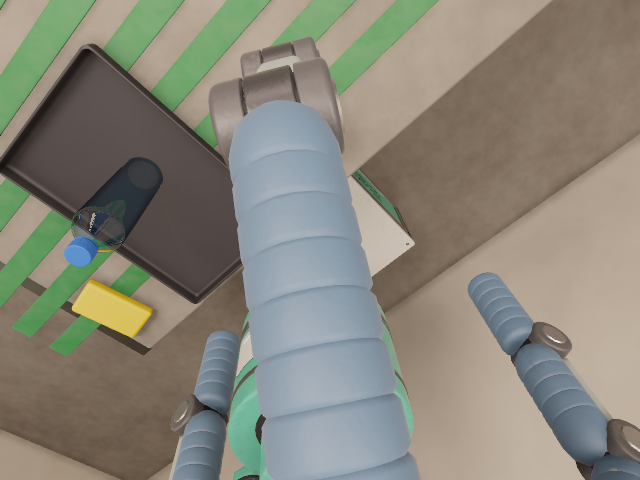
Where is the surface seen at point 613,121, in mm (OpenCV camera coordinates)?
(1095, -442, 1539)

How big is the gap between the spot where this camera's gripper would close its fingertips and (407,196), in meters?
1.526

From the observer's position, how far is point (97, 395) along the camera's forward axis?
84.58 inches

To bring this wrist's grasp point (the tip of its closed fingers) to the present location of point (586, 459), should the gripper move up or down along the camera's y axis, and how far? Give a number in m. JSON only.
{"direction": "down", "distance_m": 0.060}

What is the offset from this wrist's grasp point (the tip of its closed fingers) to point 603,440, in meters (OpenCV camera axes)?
(0.075, 0.053, -0.057)

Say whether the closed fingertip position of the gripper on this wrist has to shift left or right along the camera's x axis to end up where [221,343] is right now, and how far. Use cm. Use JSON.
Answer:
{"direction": "left", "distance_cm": 5.1}

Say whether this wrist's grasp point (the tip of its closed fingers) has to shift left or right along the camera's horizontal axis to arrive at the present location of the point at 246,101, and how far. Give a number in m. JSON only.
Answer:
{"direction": "left", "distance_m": 0.017}

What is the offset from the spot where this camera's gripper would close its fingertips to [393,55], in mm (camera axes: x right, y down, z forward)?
(110, -296, 476)

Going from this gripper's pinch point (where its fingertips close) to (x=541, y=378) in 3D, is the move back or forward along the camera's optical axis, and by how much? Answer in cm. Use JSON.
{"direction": "back", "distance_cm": 3.7}

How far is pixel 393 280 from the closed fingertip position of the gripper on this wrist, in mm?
1732

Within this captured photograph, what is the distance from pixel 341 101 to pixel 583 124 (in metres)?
1.291

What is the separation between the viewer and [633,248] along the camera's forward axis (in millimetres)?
1307

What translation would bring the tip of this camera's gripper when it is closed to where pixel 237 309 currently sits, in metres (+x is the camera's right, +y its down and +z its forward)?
(-0.387, 0.316, 1.727)

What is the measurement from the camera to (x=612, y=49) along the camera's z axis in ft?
4.615

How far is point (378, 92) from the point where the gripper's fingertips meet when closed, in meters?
0.569

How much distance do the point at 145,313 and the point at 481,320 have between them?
3.917 ft

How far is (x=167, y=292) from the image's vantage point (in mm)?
867

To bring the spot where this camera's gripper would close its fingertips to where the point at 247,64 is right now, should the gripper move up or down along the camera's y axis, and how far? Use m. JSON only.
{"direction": "up", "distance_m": 0.045}

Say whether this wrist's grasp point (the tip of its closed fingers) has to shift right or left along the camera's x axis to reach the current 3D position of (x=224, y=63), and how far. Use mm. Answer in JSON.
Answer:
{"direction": "left", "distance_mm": 156}

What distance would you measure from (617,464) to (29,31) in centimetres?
79.7
